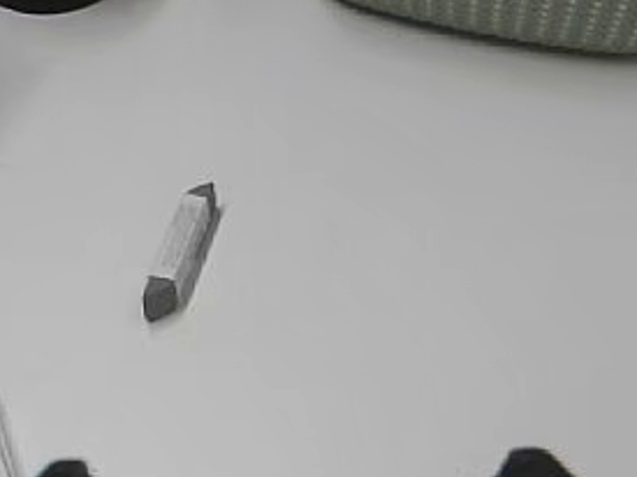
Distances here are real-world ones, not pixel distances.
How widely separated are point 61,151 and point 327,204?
11.2 cm

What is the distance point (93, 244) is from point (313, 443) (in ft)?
0.40

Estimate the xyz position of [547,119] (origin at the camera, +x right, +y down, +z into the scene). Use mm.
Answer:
(97, -50, 485)

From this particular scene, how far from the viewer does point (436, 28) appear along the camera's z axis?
525 mm

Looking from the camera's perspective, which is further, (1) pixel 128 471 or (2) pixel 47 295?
(2) pixel 47 295

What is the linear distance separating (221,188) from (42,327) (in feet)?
0.30

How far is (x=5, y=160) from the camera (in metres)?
0.46

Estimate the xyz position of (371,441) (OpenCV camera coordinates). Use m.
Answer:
(0.018, 0.068, 0.374)

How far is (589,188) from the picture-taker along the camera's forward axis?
456 mm

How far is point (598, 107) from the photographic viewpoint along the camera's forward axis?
490 millimetres

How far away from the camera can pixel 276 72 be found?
50.2cm

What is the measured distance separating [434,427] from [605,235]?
0.374ft

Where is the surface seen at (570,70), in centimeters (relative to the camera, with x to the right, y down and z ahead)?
(11.1, -7.3, 50.6)

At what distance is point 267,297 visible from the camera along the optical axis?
1.364 feet

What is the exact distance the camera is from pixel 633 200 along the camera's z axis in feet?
1.48

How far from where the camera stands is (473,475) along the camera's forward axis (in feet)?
1.20

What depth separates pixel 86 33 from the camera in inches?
20.38

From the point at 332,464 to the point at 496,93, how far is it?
0.653ft

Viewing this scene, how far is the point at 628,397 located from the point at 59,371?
0.20 metres
